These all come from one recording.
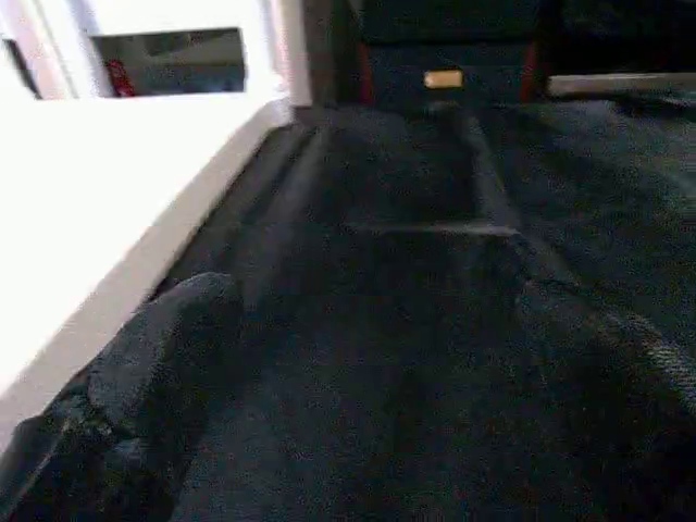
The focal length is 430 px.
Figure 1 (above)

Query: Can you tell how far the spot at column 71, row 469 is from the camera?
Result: 5.6 cm
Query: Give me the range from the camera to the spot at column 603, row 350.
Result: 7.3 cm
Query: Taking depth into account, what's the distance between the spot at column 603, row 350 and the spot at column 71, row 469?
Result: 8.2 cm
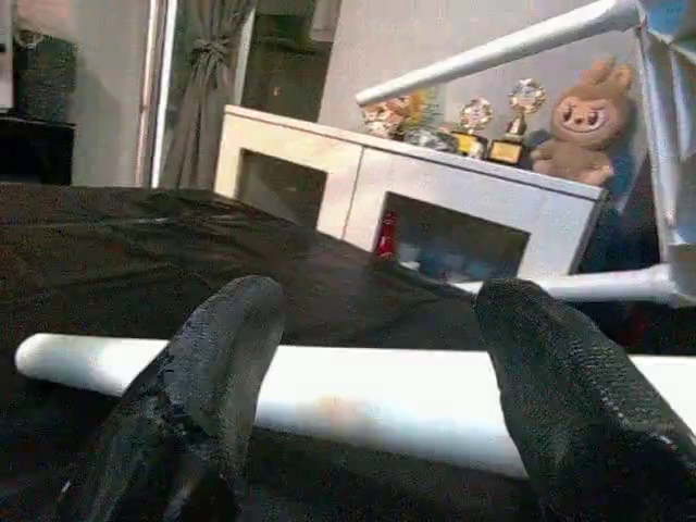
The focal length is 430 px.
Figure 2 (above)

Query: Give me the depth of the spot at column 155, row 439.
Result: 5.7 cm
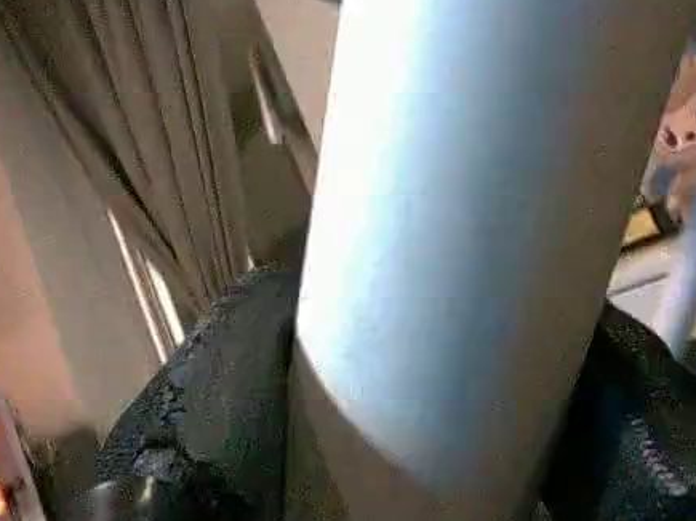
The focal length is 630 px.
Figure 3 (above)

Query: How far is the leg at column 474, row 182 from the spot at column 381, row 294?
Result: 1.6 cm
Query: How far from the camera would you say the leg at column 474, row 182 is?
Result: 6.6 cm
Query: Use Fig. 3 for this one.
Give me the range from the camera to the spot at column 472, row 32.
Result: 6.3 cm
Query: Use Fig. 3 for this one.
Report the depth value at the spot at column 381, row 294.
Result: 7.2 cm
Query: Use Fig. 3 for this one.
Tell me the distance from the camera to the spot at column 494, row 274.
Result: 6.9 cm
